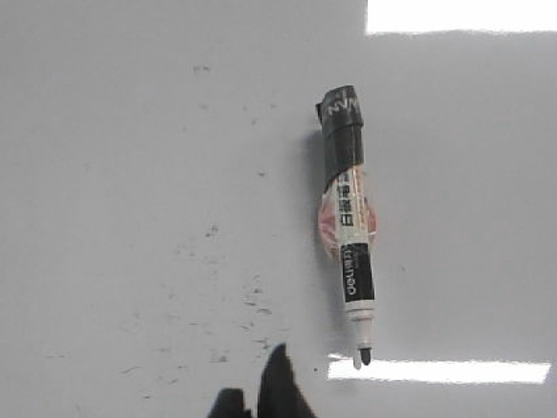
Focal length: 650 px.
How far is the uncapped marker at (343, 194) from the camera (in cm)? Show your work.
Actual size ≈ 13.6 cm
Edge pixels: (330, 91), (365, 364)
Apparent size = √((365 − 330)² + (364 − 91)²) = 275 px
Depth = focal length × actual size ÷ apparent size = 650 × 13.6 ÷ 275 = 32.1 cm
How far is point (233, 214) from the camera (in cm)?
34.4
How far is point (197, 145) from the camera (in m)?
0.351
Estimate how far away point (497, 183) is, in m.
0.341
